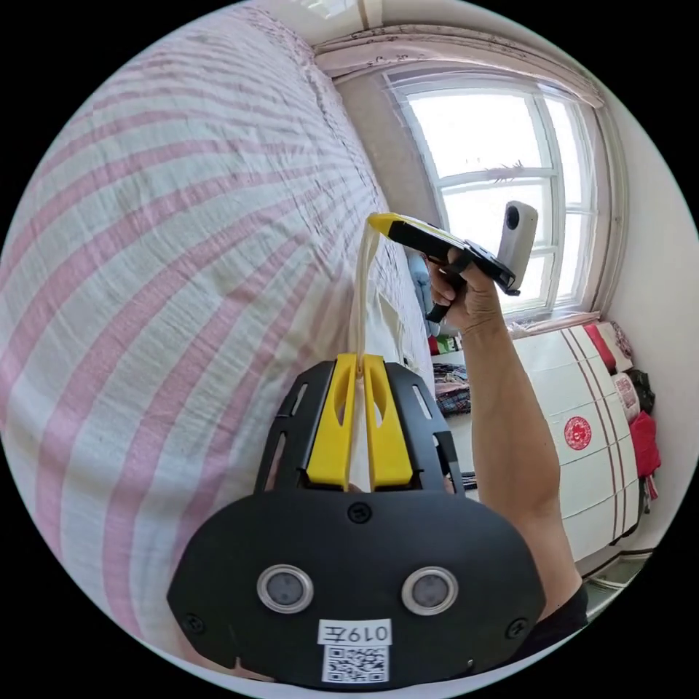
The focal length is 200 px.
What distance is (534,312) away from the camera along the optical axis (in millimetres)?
2665

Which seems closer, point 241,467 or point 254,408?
point 241,467

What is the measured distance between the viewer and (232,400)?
13.5cm

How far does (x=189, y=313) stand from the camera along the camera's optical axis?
0.111m

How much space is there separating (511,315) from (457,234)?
70.43 inches

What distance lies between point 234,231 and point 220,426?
0.534 ft

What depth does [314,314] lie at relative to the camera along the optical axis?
0.858 ft

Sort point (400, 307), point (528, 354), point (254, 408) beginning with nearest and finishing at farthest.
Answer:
point (254, 408) < point (400, 307) < point (528, 354)

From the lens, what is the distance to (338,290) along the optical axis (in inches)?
13.71

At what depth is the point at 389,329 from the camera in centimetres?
58.7

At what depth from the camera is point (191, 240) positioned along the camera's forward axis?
0.109 m

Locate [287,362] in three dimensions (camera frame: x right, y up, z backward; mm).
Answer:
(-65, -9, -200)

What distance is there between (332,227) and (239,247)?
0.925ft

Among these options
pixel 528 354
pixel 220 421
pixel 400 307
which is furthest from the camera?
pixel 528 354

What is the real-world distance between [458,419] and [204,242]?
9.238 feet

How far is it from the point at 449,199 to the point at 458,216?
0.265 metres

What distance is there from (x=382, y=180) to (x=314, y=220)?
2.075 meters

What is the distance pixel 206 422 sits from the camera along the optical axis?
112mm

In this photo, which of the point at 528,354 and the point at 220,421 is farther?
the point at 528,354

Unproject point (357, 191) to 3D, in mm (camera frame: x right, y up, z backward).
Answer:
(21, 609, -633)

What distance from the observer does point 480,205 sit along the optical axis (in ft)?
6.251

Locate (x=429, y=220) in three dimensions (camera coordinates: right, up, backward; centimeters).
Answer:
(88.8, 151.4, -196.2)

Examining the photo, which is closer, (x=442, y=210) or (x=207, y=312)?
(x=207, y=312)
